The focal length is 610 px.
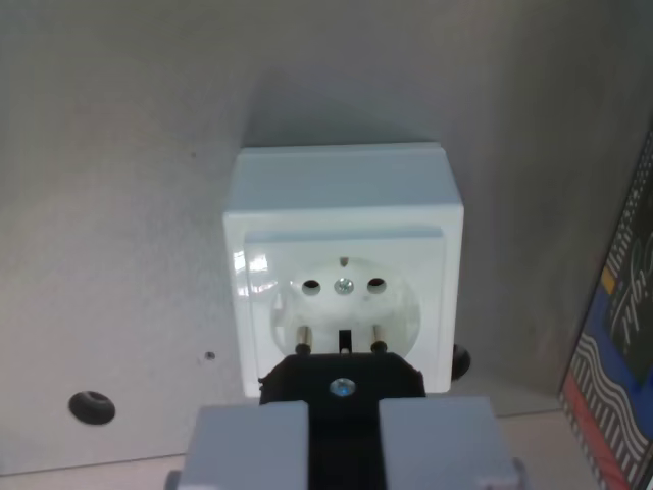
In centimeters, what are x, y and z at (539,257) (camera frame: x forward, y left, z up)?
(21.4, -7.3, -0.2)

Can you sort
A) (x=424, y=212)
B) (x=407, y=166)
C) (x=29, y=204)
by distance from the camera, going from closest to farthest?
(x=424, y=212) → (x=407, y=166) → (x=29, y=204)

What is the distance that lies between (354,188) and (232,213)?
0.034m

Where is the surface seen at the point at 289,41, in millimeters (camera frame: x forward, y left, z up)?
(178, 11, 61)

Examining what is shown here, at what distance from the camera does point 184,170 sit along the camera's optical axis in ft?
0.649

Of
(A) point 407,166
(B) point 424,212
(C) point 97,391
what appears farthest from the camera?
(C) point 97,391

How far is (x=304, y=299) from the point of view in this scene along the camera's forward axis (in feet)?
0.594

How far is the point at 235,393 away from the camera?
0.799 ft

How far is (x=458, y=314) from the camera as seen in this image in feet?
0.740

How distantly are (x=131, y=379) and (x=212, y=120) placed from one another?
0.362ft

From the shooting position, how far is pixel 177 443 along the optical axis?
0.256m

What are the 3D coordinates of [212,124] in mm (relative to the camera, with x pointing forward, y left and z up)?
(190, 36, 39)

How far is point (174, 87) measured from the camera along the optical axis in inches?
7.28

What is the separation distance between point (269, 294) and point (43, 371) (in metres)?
0.125

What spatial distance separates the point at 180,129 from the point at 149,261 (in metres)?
0.050

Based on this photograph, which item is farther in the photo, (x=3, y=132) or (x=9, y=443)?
(x=9, y=443)

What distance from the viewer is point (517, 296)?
22.1 cm

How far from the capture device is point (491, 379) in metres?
0.240

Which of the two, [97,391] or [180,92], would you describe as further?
[97,391]

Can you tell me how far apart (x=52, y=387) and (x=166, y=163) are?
0.354 ft

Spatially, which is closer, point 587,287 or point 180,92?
point 180,92

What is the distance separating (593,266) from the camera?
21.5cm

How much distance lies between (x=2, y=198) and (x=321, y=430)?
150 mm
